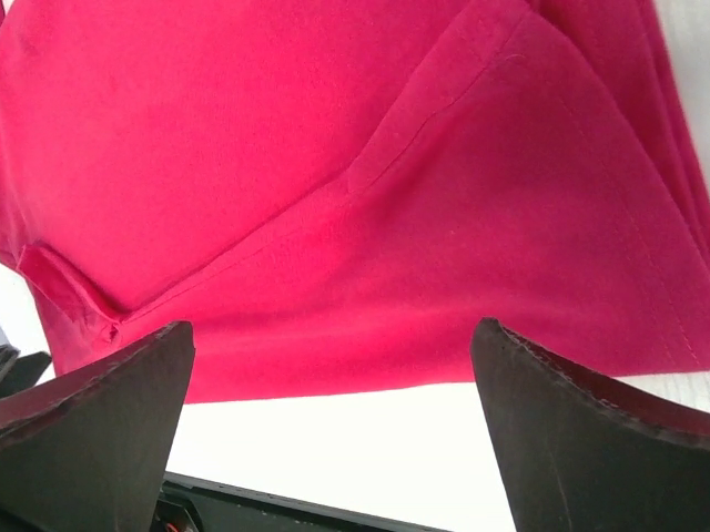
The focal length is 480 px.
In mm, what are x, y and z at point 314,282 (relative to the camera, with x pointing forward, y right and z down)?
(259, -23, 8)

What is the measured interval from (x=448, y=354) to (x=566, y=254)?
0.075 m

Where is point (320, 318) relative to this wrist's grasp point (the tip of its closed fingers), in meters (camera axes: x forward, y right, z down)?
(0.118, -0.012, 0.012)

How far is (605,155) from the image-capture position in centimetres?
16.1

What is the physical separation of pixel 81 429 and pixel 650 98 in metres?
0.173

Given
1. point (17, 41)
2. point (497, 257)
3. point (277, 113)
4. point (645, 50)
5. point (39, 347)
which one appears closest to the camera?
point (645, 50)

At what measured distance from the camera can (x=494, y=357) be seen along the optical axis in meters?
0.130

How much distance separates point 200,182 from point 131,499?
214 millimetres

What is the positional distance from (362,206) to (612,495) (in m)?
0.162

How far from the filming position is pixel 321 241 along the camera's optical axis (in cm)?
24.4

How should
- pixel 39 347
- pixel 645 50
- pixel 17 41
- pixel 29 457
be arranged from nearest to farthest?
1. pixel 29 457
2. pixel 645 50
3. pixel 17 41
4. pixel 39 347

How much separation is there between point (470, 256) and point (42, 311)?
1.609ft

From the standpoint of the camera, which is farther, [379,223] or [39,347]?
[39,347]

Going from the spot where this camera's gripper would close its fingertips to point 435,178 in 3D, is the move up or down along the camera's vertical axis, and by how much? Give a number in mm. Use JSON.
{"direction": "up", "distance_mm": 52}

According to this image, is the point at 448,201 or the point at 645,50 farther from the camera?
the point at 448,201

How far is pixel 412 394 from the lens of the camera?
0.846 feet

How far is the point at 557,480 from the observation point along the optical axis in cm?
9.4

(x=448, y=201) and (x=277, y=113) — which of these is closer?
(x=448, y=201)

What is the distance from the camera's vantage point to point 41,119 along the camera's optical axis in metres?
0.354

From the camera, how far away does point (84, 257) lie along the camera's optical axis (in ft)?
1.335

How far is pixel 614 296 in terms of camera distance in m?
0.177

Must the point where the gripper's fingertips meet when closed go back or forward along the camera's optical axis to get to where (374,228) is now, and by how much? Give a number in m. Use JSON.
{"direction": "forward", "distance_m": 0.071}

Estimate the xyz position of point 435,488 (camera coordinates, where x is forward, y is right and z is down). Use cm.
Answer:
(27.6, 4.6, 12.8)

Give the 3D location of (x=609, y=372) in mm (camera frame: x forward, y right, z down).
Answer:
(191, 100, 42)

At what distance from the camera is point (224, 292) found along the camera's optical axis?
12.18 inches

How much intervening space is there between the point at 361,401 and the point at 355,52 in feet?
0.625

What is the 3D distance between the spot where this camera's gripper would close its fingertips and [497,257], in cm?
8.3
